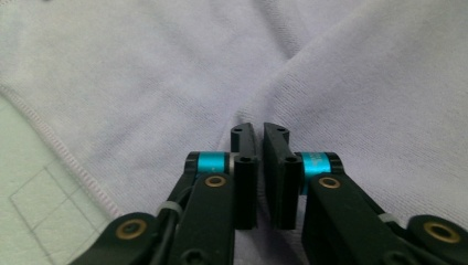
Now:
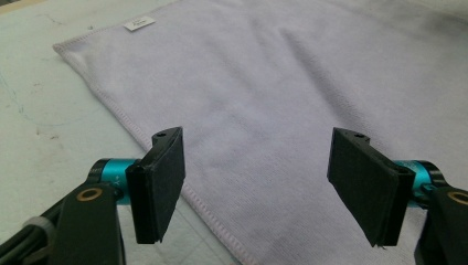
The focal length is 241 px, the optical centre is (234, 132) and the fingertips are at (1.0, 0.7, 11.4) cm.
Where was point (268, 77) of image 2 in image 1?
[216, 37]
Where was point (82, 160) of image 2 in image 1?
out of view
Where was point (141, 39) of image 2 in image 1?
[59, 8]
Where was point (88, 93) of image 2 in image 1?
out of view
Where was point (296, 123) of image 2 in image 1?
[250, 94]
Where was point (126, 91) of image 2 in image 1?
[36, 80]
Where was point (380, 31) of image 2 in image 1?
out of view
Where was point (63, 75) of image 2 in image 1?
out of view
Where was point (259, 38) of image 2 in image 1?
out of view
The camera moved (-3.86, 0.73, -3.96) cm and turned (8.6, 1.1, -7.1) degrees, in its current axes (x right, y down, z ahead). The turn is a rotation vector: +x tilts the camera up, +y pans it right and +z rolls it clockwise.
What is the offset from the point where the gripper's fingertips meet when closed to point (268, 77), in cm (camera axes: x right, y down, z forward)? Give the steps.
In image 1: (216, 37)
Lens distortion: small
With the camera's turn undone = (216, 37) rotated by (-8.6, -1.1, 7.1) degrees = (221, 75)
Disparity in x = 221 - 268 = -47 px
Pixels from centre = 221 - 234 = -13 px
Depth = (focal length * move right - pixels from centre * move ahead) / disparity = (241 * (-3.86) - (-13) * (-3.96)) / (-47) = (-930.26 - 51.48) / (-47) = -981.74 / (-47) = 20.9 cm
Right of the camera = (x - centre x) * depth / focal length = (268 - 234) * 20.9 / 241 = 2.9 cm
Down from the camera = (y - centre y) * depth / focal length = (77 - 132) * 20.9 / 241 = -4.8 cm
From the fingertips = (right, down, depth) - fingertips = (2.9, -4.8, 20.9) - (1.0, 0.7, 11.4) = (1.9, -5.5, 9.5) cm
If I closed now, would that point be between the fingertips? no
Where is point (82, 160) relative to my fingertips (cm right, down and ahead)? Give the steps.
In image 1: out of view, so can't triangulate
Estimated depth: about 15.6 cm
Right of the camera: about -10.0 cm
Down from the camera: about 1.8 cm
From the fingertips = (right, down, depth) - fingertips = (-10.0, 1.8, 15.6) - (1.0, 0.7, 11.4) = (-11.0, 1.1, 4.2) cm
If I closed now, would that point be between the fingertips? no
